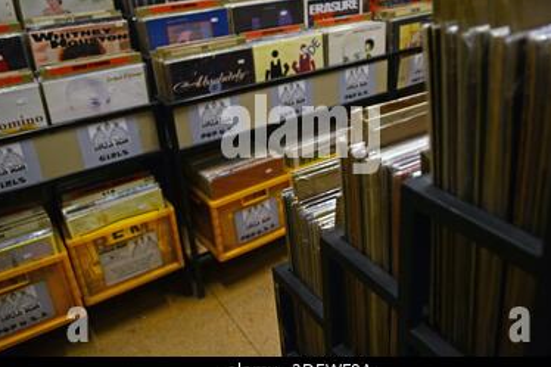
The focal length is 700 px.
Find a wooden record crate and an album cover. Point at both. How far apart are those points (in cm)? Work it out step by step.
Wooden record crate: pixel (125, 255), depth ≈ 220.2 cm
Album cover: pixel (96, 93), depth ≈ 199.8 cm
Difference in the image plane ≈ 49.3 cm
Depth difference = 220.2 − 199.8 = 20.4 cm
Total distance = √(difference in the image plane² + depth difference²) = √(49.3² + 20.4²) = 53.4 cm
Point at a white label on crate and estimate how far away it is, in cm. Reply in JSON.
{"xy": [16, 310], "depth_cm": 205.4}
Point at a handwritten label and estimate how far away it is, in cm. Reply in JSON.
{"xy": [109, 142], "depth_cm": 205.9}
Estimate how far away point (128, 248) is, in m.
2.201
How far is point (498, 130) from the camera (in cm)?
113.0
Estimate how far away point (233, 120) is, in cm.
220.7
